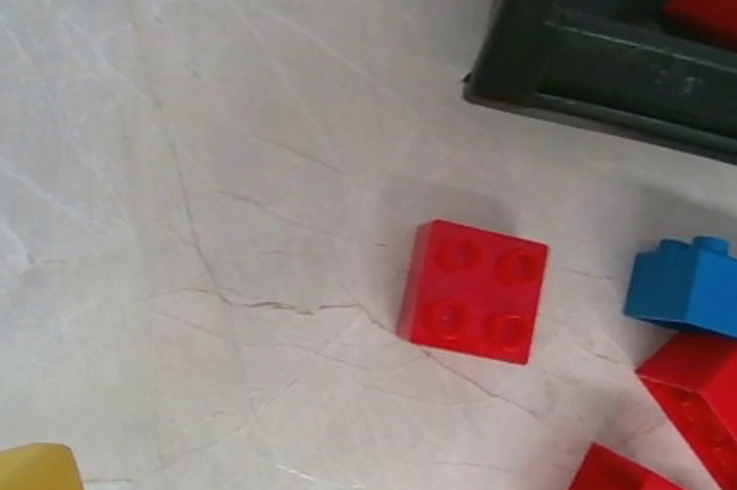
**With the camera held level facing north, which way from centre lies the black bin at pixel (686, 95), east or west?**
East.

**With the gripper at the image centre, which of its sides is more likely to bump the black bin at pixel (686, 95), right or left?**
Right.

